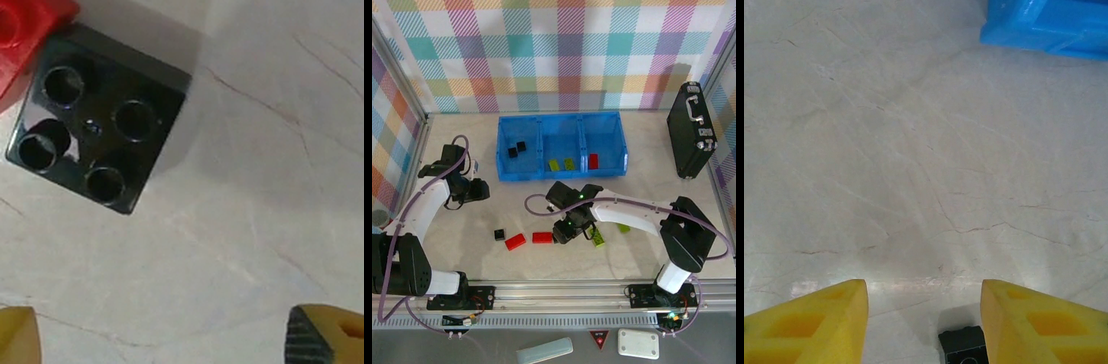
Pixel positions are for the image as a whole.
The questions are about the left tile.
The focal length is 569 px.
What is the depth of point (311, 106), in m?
0.134
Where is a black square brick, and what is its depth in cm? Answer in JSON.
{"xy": [100, 136], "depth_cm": 12.2}
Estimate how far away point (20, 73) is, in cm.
12.4
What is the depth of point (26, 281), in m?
0.159
